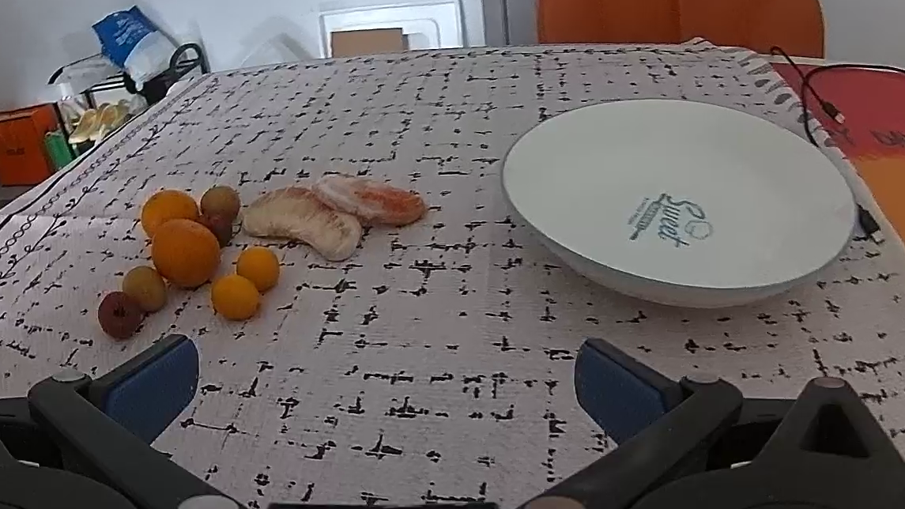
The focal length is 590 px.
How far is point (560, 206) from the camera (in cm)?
32.8
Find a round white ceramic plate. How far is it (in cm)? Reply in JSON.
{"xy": [667, 201], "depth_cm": 32.8}
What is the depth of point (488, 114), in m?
0.467
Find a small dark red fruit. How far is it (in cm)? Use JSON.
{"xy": [118, 311], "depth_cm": 29.4}
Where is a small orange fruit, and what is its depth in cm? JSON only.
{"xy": [184, 246], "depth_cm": 32.0}
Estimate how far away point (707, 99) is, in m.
0.456
